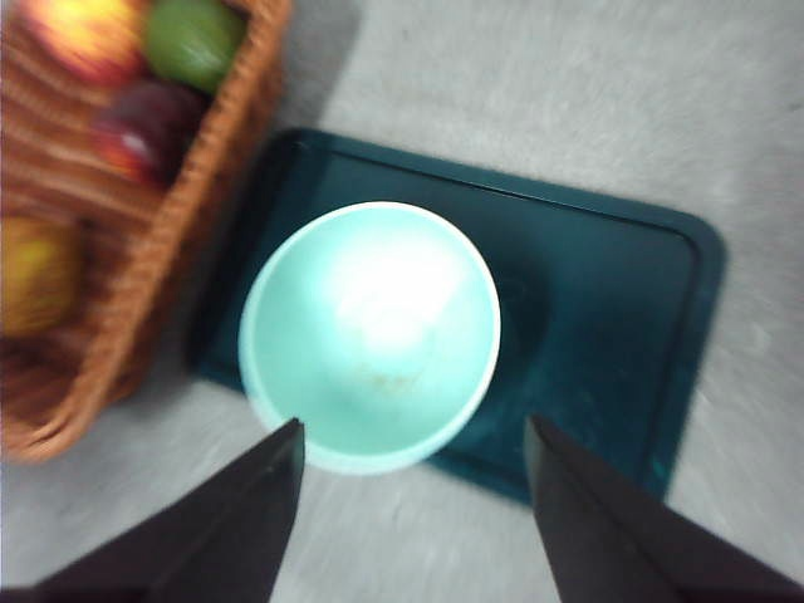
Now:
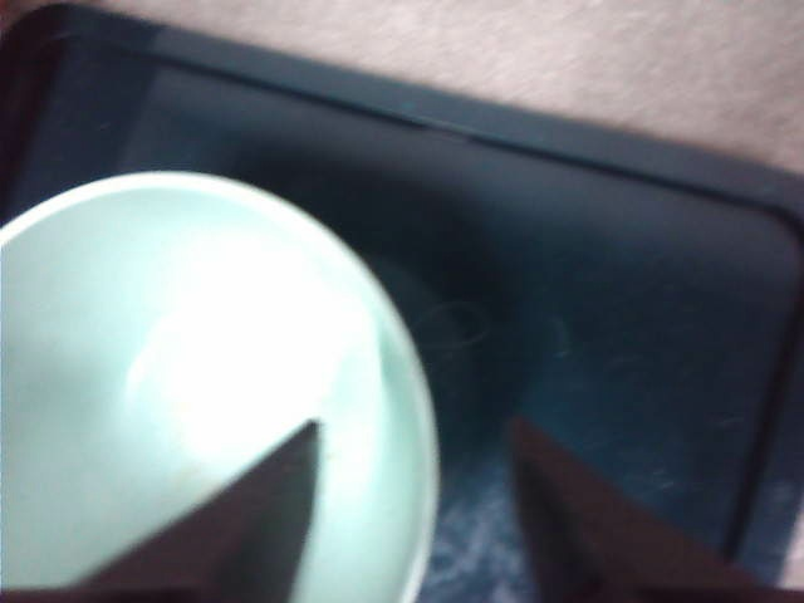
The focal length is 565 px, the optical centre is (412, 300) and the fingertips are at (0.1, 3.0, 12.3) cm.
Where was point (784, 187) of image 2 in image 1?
[679, 220]
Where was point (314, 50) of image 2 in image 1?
[433, 153]
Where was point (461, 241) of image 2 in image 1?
[511, 249]
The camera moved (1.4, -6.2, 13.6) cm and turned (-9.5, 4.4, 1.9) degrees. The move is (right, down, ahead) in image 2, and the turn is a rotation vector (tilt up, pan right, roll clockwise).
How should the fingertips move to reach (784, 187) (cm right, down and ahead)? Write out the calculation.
Match in image 1: (679, 220)
Lens distortion: small
Without the rotation = (679, 220) rotated by (9.5, -4.4, -1.9) degrees = (632, 117)
Parallax in x = 632 - 784 = -152 px
Pixels from centre = 632 - 412 = 220 px
Depth = (focal length * move right - pixels from centre * move ahead) / parallax = (565 * 1.4 - 220 * 13.6) / (-152) = (791 - 2992) / (-152) = -2201 / (-152) = 14.5 cm
Right of the camera = (x - centre x) * depth / focal length = (784 - 412) * 14.5 / 565 = 9.5 cm
Down from the camera = (y - centre y) * depth / focal length = (187 - 300) * 14.5 / 565 = -2.9 cm
From the fingertips = (right, down, depth) - fingertips = (9.5, -2.9, 14.5) - (0.1, 3.0, 12.3) = (9.4, -5.9, 2.2) cm
Would the fingertips close on that exact spot? no
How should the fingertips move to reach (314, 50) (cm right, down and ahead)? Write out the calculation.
Match in image 1: (433, 153)
Lens distortion: small
Without the rotation = (433, 153) rotated by (9.5, -4.4, -1.9) degrees = (383, 47)
Parallax in x = 383 - 314 = 69 px
Pixels from centre = 383 - 412 = -29 px
Depth = (focal length * move right - pixels from centre * move ahead) / parallax = (565 * 1.4 - (-29) * 13.6) / 69 = (791 - (-394.4)) / 69 = 1185.4 / 69 = 17.2 cm
Right of the camera = (x - centre x) * depth / focal length = (314 - 412) * 17.2 / 565 = -3.0 cm
Down from the camera = (y - centre y) * depth / focal length = (50 - 300) * 17.2 / 565 = -7.6 cm
From the fingertips = (right, down, depth) - fingertips = (-3.0, -7.6, 17.2) - (0.1, 3.0, 12.3) = (-3.1, -10.6, 4.9) cm
Would the fingertips close on that exact spot? no
